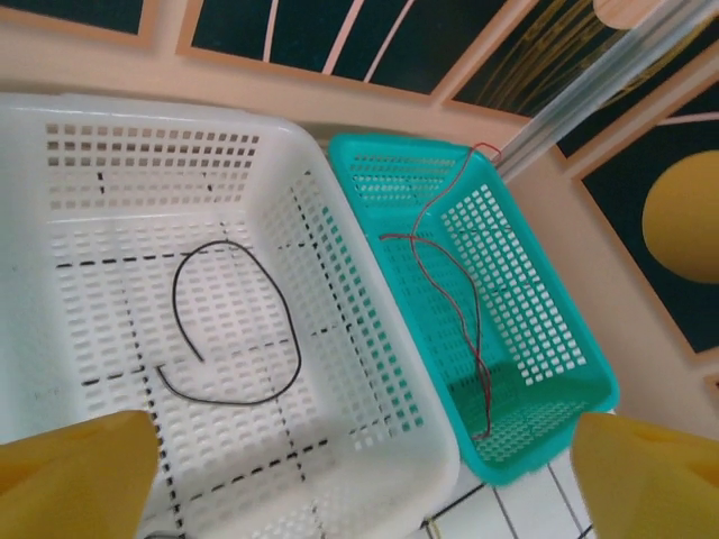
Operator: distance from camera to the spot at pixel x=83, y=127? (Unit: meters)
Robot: 0.32 meters
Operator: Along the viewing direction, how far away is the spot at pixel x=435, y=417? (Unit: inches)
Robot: 13 inches
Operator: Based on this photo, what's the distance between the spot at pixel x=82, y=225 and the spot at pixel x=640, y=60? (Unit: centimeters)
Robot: 73 centimeters
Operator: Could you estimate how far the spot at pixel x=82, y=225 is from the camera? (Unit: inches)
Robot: 14 inches
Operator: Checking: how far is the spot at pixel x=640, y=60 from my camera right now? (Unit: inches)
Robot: 25 inches
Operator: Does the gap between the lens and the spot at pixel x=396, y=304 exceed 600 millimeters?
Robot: No
